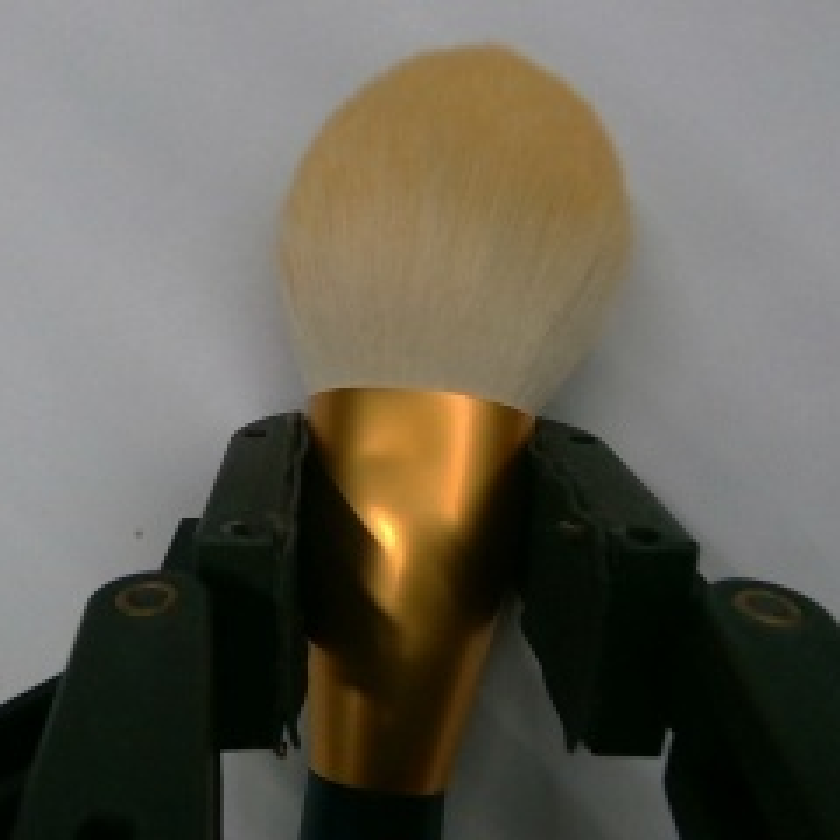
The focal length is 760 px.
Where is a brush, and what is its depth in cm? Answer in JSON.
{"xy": [449, 225], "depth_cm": 7.6}
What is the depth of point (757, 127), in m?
0.128
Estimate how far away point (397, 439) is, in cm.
7.7
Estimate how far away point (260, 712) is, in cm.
6.9
